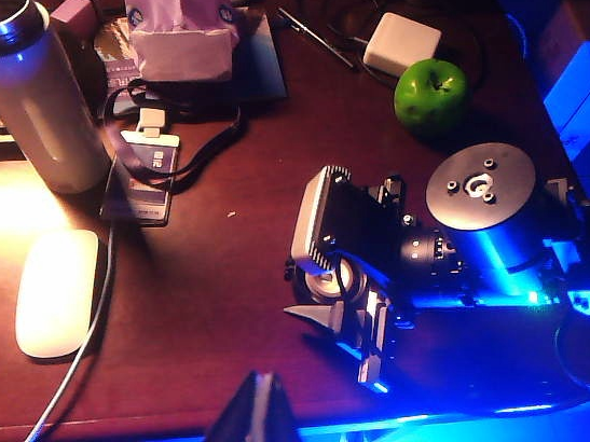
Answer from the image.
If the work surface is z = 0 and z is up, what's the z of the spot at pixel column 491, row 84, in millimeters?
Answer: 0 mm
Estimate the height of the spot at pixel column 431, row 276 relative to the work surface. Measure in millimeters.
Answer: 123 mm
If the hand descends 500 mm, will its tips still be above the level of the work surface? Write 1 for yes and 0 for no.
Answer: 0
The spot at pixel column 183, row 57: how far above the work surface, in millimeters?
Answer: 58 mm
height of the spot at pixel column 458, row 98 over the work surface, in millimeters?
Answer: 65 mm
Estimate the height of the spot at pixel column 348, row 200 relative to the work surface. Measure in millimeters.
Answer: 151 mm
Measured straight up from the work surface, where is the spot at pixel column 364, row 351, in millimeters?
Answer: 83 mm
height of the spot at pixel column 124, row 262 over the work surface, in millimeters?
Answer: 0 mm
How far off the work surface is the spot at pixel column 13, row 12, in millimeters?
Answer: 184 mm
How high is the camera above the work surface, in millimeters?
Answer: 430 mm
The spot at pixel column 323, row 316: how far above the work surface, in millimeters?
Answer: 67 mm
